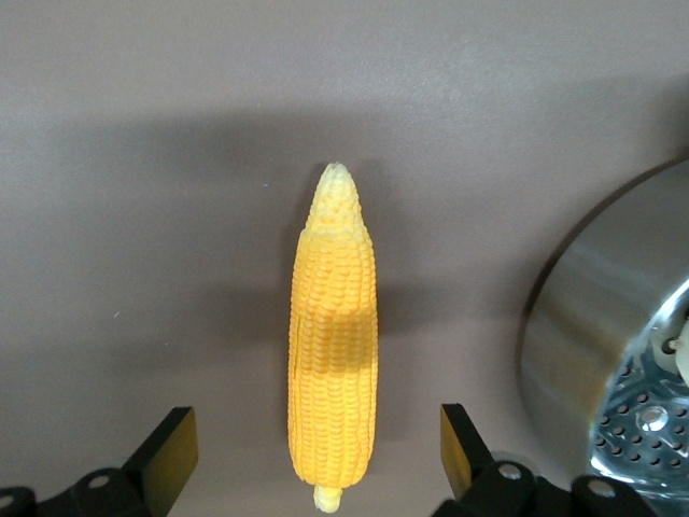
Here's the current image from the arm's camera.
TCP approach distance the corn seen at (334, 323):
43 mm
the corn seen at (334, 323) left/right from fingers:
right 5 mm
